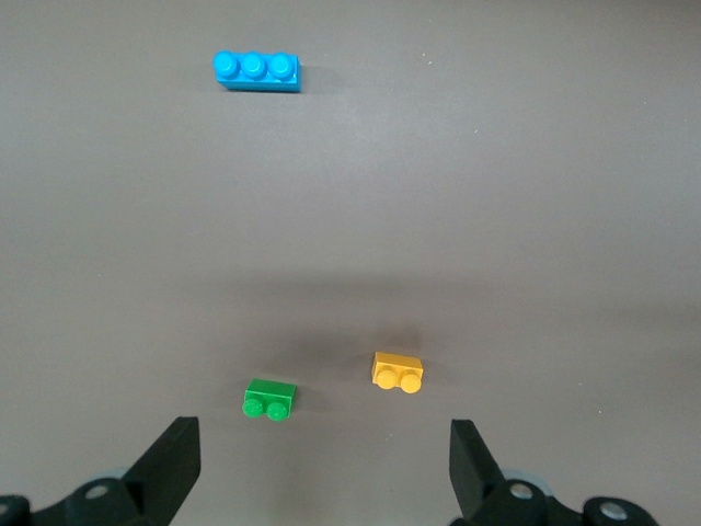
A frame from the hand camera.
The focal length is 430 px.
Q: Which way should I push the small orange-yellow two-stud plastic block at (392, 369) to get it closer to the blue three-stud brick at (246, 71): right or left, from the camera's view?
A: left
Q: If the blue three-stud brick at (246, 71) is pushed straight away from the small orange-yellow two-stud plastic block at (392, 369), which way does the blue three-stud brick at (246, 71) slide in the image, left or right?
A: left
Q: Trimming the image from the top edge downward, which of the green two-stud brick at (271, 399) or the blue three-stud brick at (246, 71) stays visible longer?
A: the green two-stud brick
